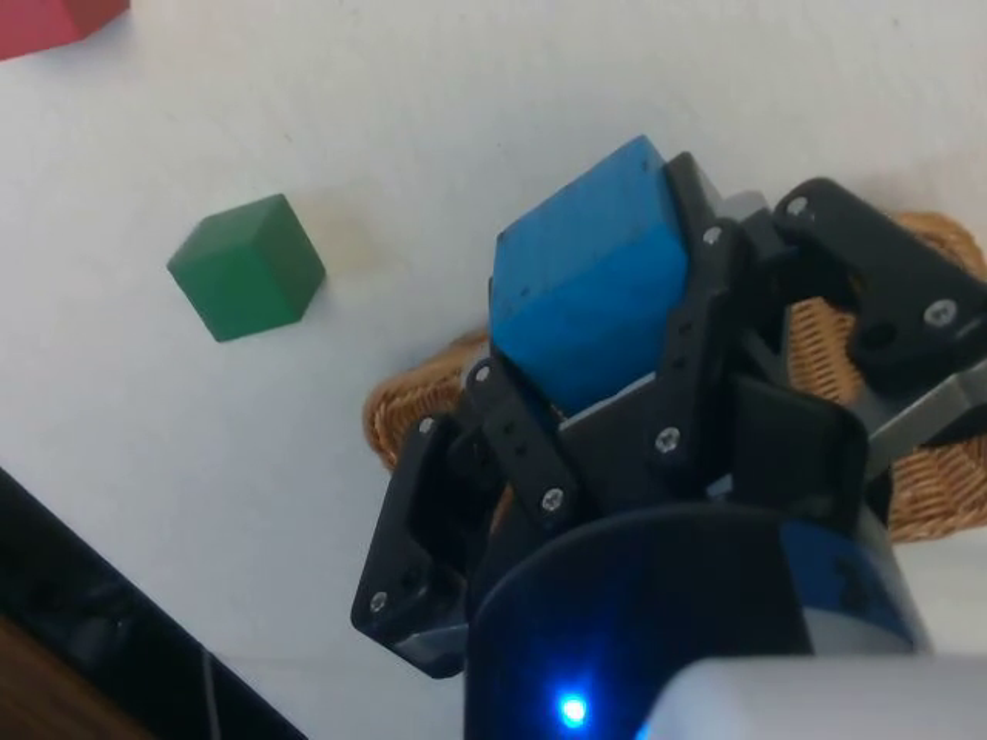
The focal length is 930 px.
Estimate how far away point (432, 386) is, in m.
0.46
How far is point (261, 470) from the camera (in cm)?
60.5
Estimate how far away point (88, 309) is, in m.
0.54
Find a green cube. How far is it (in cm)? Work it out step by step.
Pixel: (249, 267)
Opposite edges: (190, 303), (309, 237)
Size in the image = sqrt((309 - 190)^2 + (303 - 237)^2) = 136 px
Actual size ≈ 6.9 cm
Distance from the camera = focal length * actual size / size in the image = 930 * 6.9 / 136 = 47.2 cm
